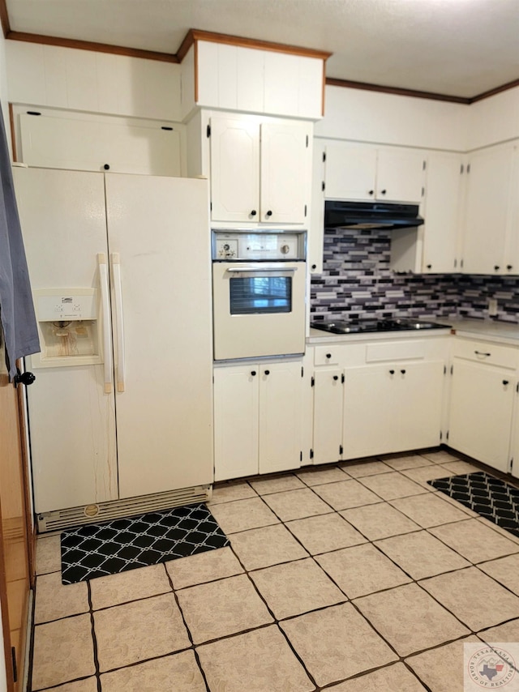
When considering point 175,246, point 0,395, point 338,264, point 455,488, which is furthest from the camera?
point 338,264

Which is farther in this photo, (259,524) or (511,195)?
(511,195)

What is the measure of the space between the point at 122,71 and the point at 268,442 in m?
2.30

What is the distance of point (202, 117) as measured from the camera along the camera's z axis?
8.94 ft

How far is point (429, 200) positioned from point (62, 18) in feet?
8.36

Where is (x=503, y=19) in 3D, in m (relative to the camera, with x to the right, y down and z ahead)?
(1.21, -1.61, 2.47)

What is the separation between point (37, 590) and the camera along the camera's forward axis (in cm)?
211

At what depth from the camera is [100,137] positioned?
2.85 metres

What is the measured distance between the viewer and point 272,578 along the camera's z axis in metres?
2.18

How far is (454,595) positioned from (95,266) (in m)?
2.18

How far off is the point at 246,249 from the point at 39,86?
1382 mm

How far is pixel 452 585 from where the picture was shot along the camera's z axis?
7.06 ft

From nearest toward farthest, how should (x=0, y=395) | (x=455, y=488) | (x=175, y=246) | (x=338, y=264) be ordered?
(x=0, y=395) < (x=175, y=246) < (x=455, y=488) < (x=338, y=264)

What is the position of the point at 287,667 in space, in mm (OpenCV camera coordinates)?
(95, 1096, 1710)

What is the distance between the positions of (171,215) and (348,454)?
192 cm

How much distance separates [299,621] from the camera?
192cm

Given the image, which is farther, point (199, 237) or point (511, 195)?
point (511, 195)

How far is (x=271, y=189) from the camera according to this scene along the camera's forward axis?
2906 millimetres

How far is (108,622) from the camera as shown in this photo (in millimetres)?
1923

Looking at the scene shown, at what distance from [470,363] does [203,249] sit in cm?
199

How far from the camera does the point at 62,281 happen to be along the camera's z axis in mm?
2395

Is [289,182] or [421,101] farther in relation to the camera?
[421,101]

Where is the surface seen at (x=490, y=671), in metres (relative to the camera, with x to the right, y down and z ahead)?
(0.78, 1.10, 1.70)
